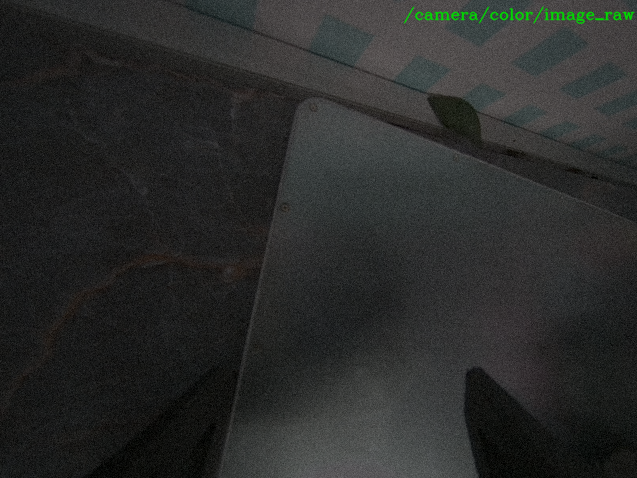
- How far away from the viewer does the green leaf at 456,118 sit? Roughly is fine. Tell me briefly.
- Maybe 19 centimeters.
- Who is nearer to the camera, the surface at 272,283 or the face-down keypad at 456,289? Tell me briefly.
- The surface at 272,283, by the look of it.
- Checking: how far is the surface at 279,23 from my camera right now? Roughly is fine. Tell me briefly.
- Looks like 13 centimeters.
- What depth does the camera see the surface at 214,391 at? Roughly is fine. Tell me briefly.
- Depth: 10 centimeters.
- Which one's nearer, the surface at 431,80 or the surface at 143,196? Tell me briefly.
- The surface at 143,196 is in front.
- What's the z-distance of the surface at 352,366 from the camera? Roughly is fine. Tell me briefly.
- Around 12 centimeters.
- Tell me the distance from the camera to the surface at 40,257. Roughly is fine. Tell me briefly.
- Somewhere near 9 centimeters.
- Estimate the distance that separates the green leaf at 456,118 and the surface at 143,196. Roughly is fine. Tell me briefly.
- Somewhere around 20 centimeters.
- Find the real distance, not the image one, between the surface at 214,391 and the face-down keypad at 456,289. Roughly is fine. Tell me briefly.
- About 13 centimeters.
